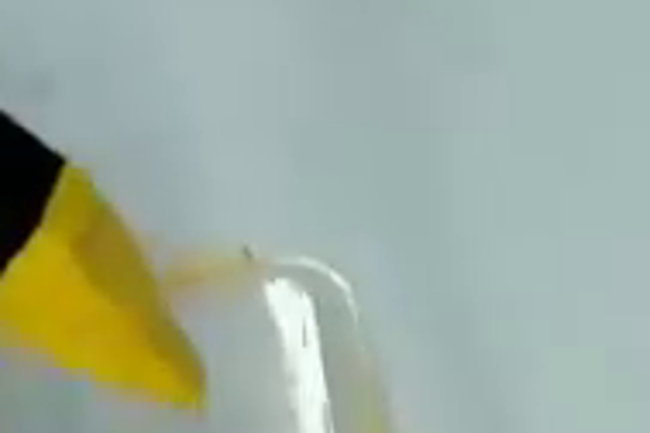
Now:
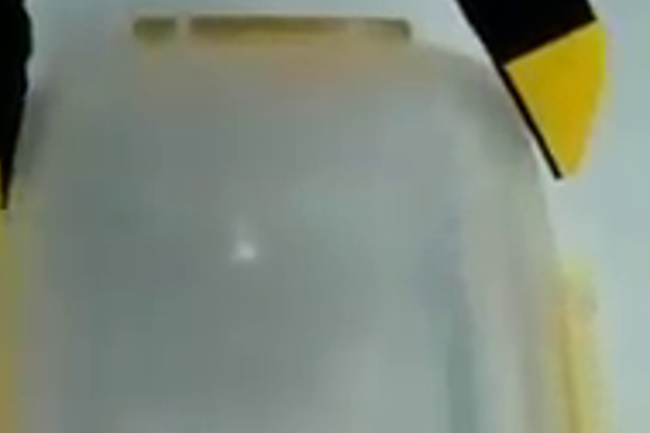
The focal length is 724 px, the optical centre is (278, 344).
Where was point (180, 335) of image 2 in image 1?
out of view
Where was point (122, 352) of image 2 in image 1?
out of view
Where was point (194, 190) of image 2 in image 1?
out of view
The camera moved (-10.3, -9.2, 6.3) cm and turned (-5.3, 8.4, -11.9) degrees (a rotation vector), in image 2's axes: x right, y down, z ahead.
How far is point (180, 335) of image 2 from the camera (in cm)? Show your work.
In image 1: out of view, so can't triangulate
Depth by eye ≈ 15.6 cm
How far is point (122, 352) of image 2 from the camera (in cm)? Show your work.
In image 1: out of view, so can't triangulate
Depth by eye ≈ 15.4 cm
